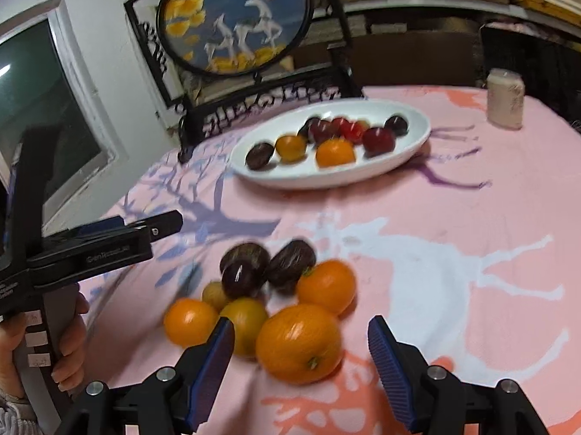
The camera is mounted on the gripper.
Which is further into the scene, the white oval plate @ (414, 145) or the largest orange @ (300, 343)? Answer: The white oval plate.
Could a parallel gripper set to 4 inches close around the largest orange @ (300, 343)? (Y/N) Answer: Y.
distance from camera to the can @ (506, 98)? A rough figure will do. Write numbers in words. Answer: Ten inches.
